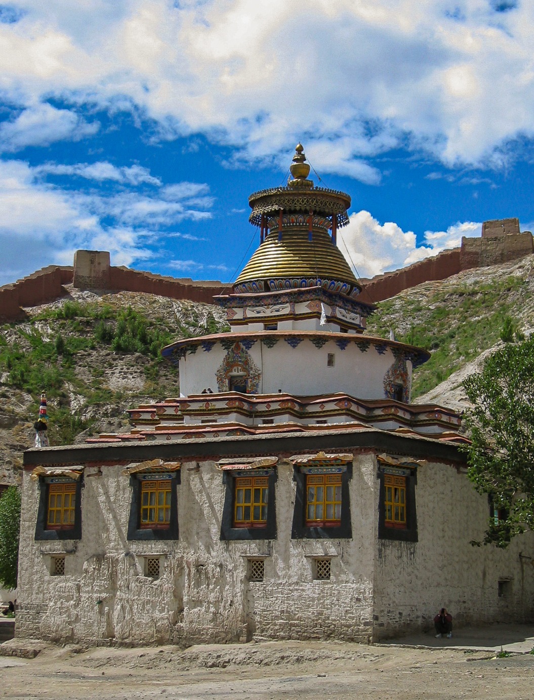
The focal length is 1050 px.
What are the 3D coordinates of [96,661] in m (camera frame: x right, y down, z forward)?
(-4.30, 7.87, 26.69)

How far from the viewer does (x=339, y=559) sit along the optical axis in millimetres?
25406

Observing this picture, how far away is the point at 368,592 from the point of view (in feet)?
81.4

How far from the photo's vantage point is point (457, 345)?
6500cm

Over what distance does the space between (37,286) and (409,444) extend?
54621mm

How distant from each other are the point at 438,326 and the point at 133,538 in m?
46.9

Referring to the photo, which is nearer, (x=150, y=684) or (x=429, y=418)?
(x=150, y=684)

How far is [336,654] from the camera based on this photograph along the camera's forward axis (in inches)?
936

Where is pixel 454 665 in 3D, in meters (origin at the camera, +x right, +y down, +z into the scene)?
(3.83, 6.43, 21.48)

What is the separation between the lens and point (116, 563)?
28.0m

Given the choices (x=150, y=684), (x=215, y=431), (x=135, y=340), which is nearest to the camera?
(x=150, y=684)

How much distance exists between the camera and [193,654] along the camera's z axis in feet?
84.4

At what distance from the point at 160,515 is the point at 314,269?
1001 centimetres

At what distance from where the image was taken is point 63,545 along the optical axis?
2892 centimetres

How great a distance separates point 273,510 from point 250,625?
112 inches

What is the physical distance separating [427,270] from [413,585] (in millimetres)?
55834

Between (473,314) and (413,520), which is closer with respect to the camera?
(413,520)

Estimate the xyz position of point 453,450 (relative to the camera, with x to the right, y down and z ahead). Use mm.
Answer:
(4957, 2681, 28062)

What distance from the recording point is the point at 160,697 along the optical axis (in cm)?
2056

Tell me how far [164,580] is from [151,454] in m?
3.30

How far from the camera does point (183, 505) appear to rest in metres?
27.6

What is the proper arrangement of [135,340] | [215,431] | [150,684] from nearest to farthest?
1. [150,684]
2. [215,431]
3. [135,340]

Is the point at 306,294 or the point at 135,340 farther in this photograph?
the point at 135,340
